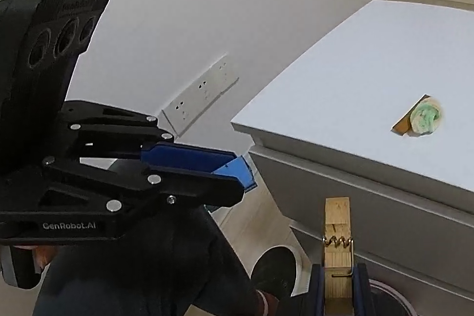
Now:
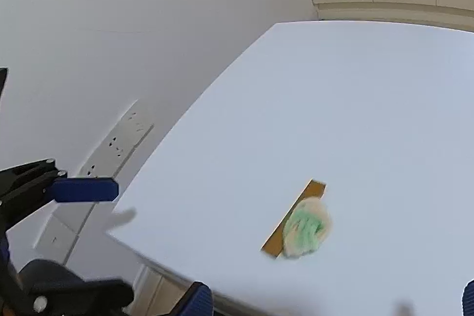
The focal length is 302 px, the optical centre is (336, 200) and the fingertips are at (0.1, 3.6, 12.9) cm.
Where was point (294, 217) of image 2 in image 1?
[418, 108]
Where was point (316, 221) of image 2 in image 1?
[435, 110]
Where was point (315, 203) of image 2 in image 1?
[433, 101]
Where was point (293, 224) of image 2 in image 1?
[418, 112]
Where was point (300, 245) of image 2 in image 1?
[423, 126]
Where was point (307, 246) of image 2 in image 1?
[427, 128]
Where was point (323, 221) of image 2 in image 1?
[439, 112]
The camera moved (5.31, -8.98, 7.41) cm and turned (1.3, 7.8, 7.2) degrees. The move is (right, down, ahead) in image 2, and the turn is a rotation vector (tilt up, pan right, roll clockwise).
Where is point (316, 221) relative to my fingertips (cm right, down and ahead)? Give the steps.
Match in image 1: (435, 110)
Lens distortion: too large to triangulate
Depth ~ 17.4 cm
Right of the camera = (x - centre x) * depth / focal length = (316 - 336) * 17.4 / 302 = -1.2 cm
Down from the camera = (y - centre y) * depth / focal length = (221 - 200) * 17.4 / 302 = 1.2 cm
Offset = (right, down, depth) - fingertips = (-1.2, 1.2, 17.4) - (0.1, 3.6, 12.9) = (-1.3, -2.4, 4.5) cm
Between the fingers? no
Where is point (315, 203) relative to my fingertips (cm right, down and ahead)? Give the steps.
Match in image 1: (433, 101)
Lens distortion: too large to triangulate
Depth ~ 17.7 cm
Right of the camera = (x - centre x) * depth / focal length = (315 - 336) * 17.7 / 302 = -1.2 cm
Down from the camera = (y - centre y) * depth / focal length = (203 - 200) * 17.7 / 302 = 0.2 cm
Offset = (right, down, depth) - fingertips = (-1.2, 0.2, 17.7) - (0.1, 3.6, 12.9) = (-1.3, -3.4, 4.8) cm
Between the fingers? no
